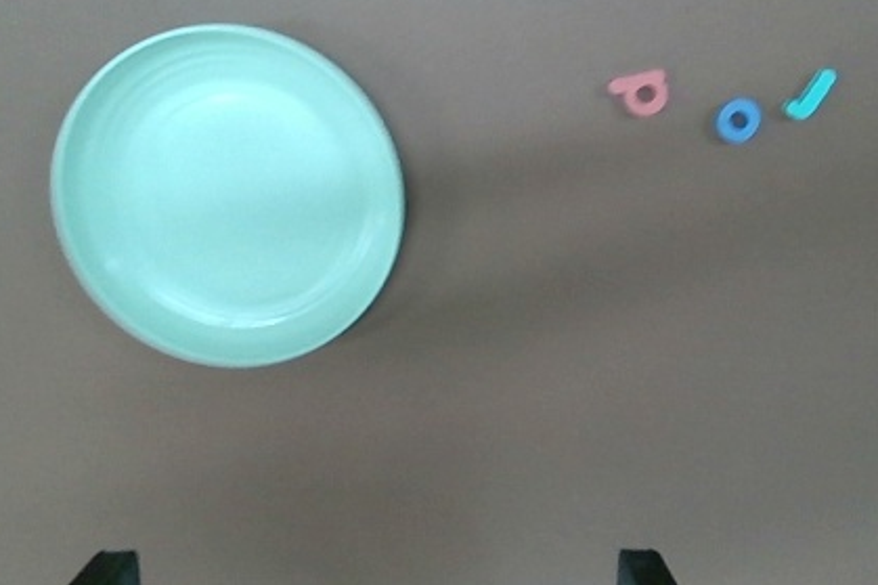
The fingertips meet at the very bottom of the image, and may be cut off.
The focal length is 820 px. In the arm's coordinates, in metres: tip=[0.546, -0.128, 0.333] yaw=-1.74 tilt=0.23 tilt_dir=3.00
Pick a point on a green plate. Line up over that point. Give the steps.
Green plate: pixel (227, 170)
Going straight down, the gripper lands at: (409, 190)
Offset right in the picture ≈ -0.107 m
Offset up in the picture ≈ 0.016 m
Picture right, in the arm's axes = (cos(yaw), sin(yaw)) = (cos(-1.74), sin(-1.74)) = (-0.168, -0.986)
Picture up, in the arm's axes = (-sin(yaw), cos(yaw)) = (0.986, -0.168)
Move = offset right × picture right + offset up × picture up = -0.107 × (-0.168, -0.986) + 0.016 × (0.986, -0.168) = (0.034, 0.103) m
New position = tip + move = (0.546, -0.128) + (0.034, 0.103) = (0.580, -0.025) m
Length of the move = √(0.034² + 0.103²) = 0.108 m
Lined up already (within 0.02 m)? 0.108 ≥ 0.02, so no
